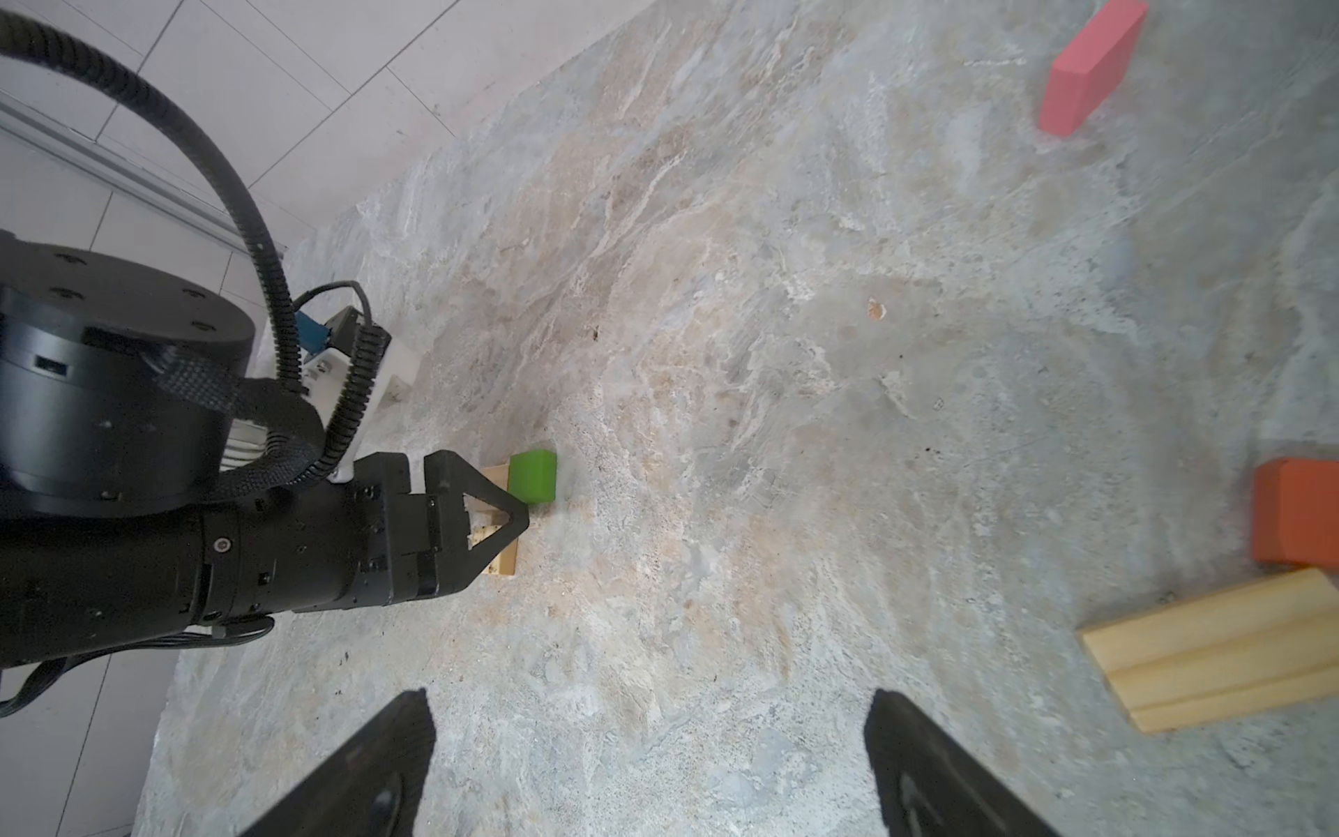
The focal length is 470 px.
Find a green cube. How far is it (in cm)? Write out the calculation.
Location: (532, 478)
Endpoints: (530, 504), (533, 450)
Size in the image = √((533 - 530)² + (504 - 450)²) = 54 px
Real size ≈ 3.3 cm
Depth = focal length · real size / size in the image = 470 · 3.3 / 54 = 28.7 cm
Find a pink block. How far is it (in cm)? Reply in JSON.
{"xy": [1090, 65], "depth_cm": 18.4}
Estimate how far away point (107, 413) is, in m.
0.133
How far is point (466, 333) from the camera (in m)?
0.411
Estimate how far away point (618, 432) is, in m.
0.300
